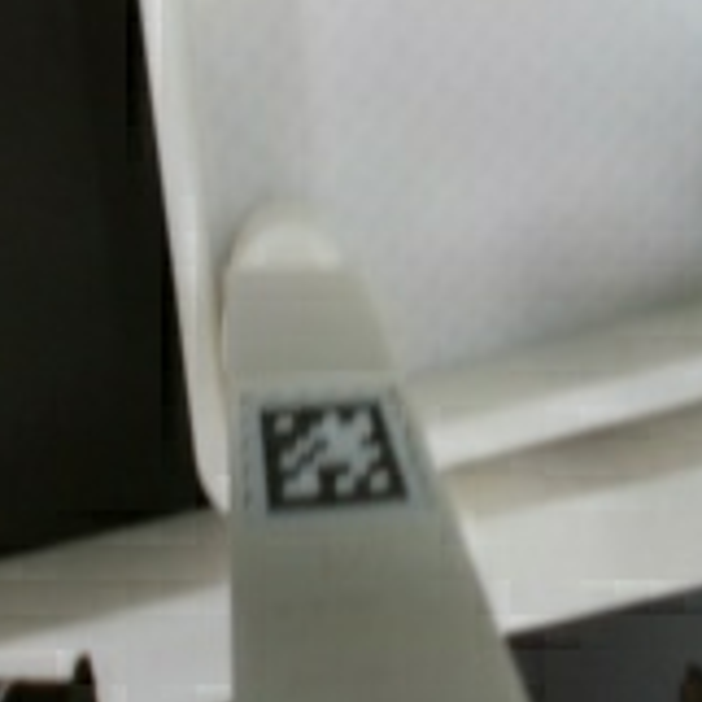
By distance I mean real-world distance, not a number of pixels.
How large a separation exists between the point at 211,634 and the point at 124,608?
0.022m

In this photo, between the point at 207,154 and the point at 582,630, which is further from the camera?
the point at 582,630

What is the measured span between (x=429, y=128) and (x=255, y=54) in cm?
4.9

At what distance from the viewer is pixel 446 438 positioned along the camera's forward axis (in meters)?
0.188

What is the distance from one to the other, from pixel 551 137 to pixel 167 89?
0.105m

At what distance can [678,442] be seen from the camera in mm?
193

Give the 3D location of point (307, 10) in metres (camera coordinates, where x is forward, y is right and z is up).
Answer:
(0.182, -0.012, 0.050)

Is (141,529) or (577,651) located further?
(577,651)

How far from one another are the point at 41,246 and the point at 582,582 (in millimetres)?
155

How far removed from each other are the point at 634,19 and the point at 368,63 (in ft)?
0.246

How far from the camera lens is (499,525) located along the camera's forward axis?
0.601 ft

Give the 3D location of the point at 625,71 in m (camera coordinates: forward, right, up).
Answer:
(0.196, 0.077, 0.044)

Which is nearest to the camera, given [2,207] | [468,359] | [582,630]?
[2,207]

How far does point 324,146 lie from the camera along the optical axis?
0.188 meters

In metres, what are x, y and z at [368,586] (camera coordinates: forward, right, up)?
(0.088, 0.002, -0.017)

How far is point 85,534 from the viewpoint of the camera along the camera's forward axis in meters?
0.197

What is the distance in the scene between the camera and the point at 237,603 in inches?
3.43

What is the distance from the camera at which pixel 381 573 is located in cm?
9.0

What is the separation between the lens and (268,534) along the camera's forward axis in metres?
0.096

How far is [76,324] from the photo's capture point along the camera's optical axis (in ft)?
0.616

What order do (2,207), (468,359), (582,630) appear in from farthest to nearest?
1. (582,630)
2. (468,359)
3. (2,207)

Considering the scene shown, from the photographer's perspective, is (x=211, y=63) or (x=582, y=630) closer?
(x=211, y=63)

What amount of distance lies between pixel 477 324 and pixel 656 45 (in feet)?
0.216
